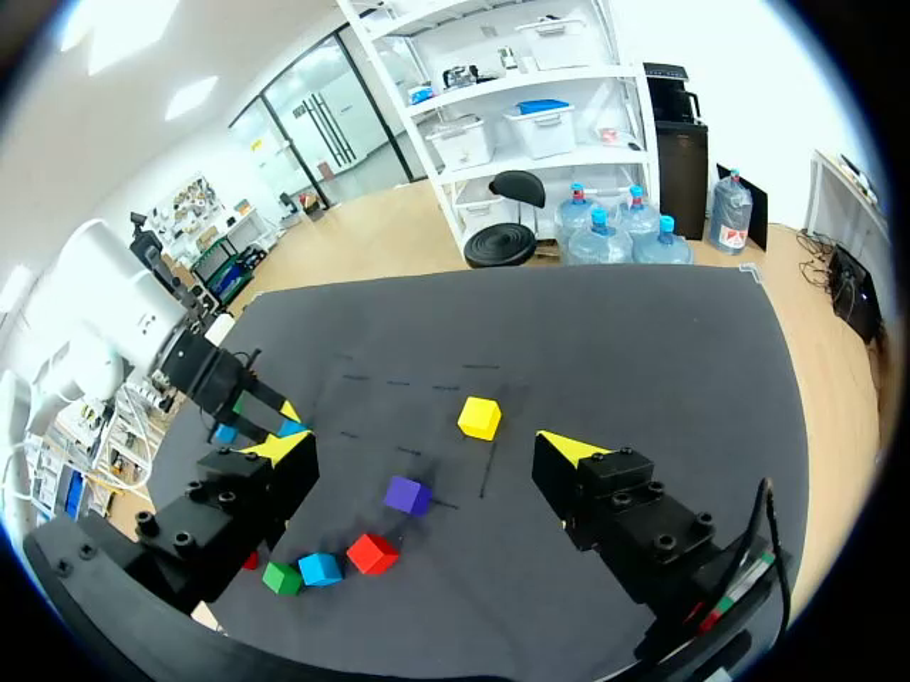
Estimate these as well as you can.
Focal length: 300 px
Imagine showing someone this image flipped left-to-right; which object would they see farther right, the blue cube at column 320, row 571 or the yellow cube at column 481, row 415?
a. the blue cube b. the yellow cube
a. the blue cube
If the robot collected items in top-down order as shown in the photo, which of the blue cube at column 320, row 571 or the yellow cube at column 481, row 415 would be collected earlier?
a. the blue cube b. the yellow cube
b. the yellow cube
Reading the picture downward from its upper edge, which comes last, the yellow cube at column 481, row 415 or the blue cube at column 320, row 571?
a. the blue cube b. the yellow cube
a. the blue cube
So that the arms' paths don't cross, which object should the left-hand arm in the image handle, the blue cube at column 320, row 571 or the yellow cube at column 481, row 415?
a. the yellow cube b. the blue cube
b. the blue cube
